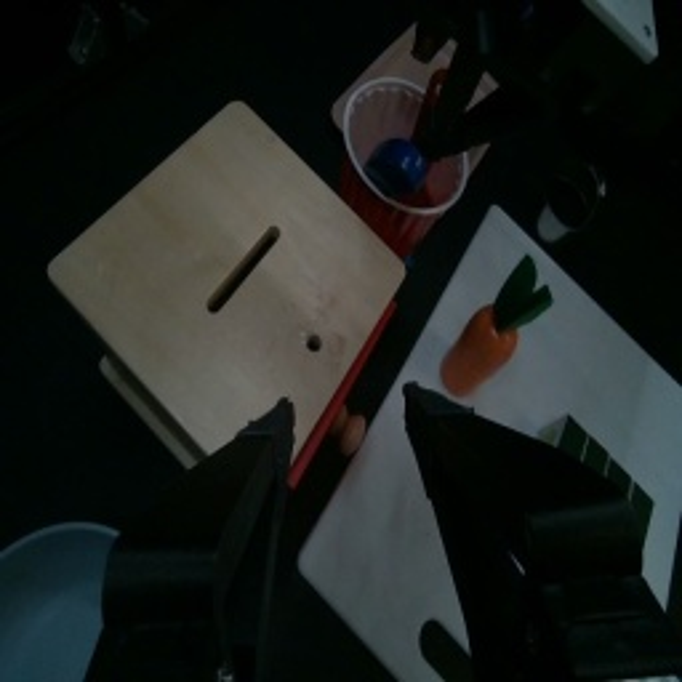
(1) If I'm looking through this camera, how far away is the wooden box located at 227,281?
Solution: 23.9 centimetres.
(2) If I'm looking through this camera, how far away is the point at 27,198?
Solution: 34.8 centimetres.
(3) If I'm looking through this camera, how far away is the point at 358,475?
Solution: 33.2 centimetres.
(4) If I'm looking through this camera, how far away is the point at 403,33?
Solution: 52.3 centimetres.
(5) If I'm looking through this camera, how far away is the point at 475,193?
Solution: 48.3 centimetres.
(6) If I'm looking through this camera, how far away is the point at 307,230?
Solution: 26.4 centimetres.
